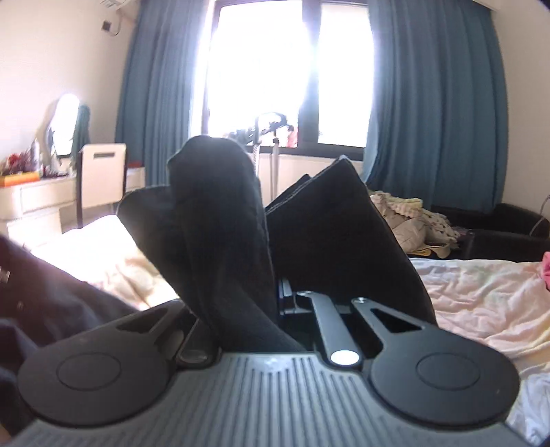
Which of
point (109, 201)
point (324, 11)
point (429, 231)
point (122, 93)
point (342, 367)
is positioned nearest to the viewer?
point (342, 367)

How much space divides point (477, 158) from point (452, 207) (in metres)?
0.428

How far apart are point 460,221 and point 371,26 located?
1451 mm

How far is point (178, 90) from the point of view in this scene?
5.256 feet

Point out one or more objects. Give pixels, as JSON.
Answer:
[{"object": "black trousers", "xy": [241, 220]}, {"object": "pink cloth", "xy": [547, 268]}]

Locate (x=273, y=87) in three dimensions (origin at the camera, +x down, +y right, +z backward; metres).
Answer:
(-1.002, 0.026, -1.747)

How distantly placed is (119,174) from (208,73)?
111.6 centimetres

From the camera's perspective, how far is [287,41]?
1.612m

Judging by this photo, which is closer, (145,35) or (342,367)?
(342,367)

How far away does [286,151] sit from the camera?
5.699 ft

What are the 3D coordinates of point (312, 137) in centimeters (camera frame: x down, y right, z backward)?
(-59.6, 30.7, -175.0)

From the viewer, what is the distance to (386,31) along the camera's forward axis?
123.3 centimetres

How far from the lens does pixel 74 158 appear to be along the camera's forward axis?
53.76 inches

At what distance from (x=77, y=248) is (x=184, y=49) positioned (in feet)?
5.613

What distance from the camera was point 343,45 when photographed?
152.3cm

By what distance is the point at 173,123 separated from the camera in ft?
5.465

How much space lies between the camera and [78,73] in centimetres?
125.2

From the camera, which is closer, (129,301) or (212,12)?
(129,301)
